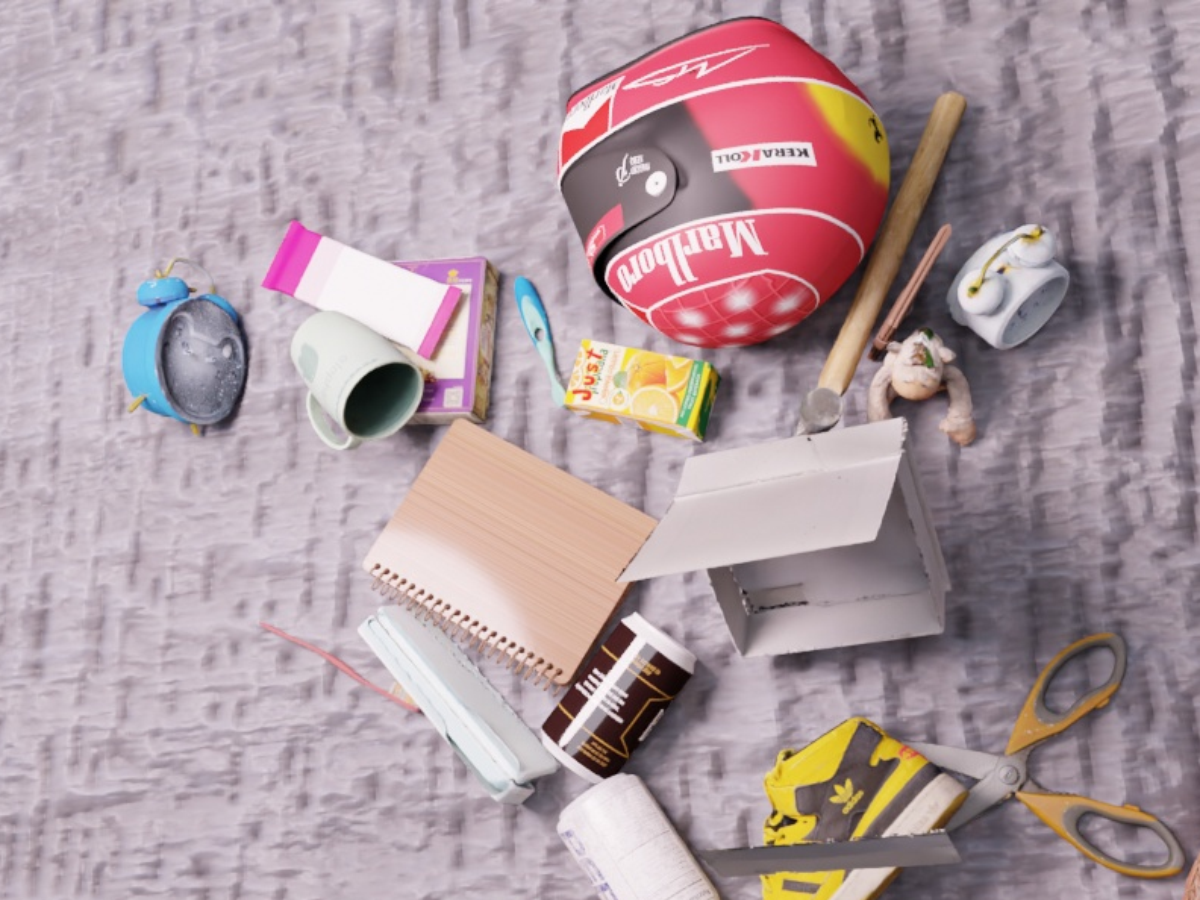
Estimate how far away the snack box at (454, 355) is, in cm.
125.7
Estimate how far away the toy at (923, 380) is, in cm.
106.5
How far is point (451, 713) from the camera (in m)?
1.127
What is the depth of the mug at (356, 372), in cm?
120.8
